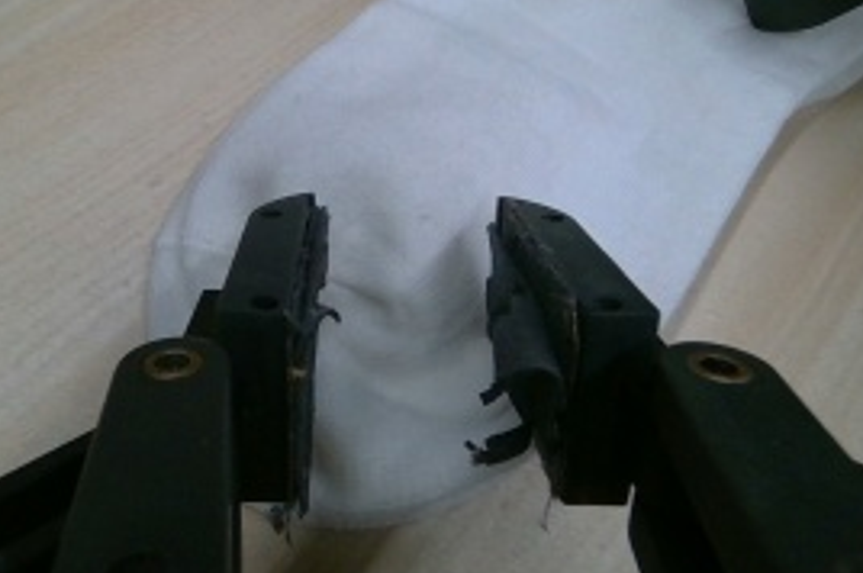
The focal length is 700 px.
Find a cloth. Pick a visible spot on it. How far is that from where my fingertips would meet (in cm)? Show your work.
Where the fingertips would meet: at (407, 268), depth: about 11.4 cm
Cloth: at (558, 75), depth: about 14.4 cm
Forward = object depth - fingertip depth = 14.4 - 11.4 = 3.0 cm
Right of the fingertips: about 3.4 cm
Down from the fingertips: about -3.8 cm
Total distance = sqrt(forward^2 + right^2 + down^2) = sqrt(3.0^2 + 3.4^2 + (-3.8)^2) = 5.9 cm
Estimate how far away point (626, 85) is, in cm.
14.7
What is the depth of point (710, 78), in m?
0.15
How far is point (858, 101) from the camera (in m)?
0.16
